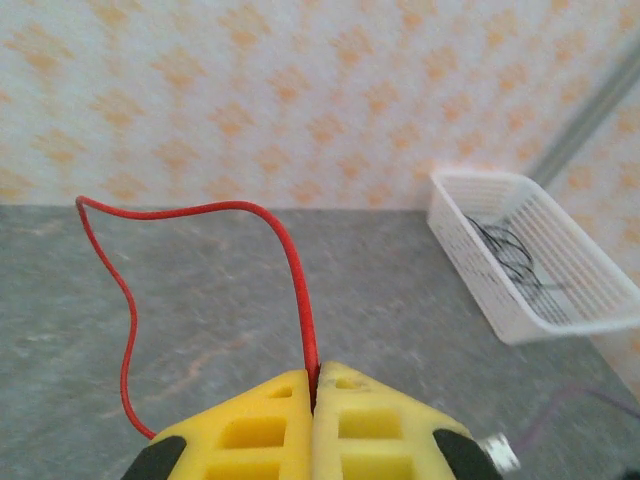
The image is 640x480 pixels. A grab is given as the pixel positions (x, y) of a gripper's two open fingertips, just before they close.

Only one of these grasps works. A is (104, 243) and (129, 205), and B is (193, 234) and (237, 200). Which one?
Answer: A

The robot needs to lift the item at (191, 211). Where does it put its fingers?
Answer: [[78, 228], [123, 202]]

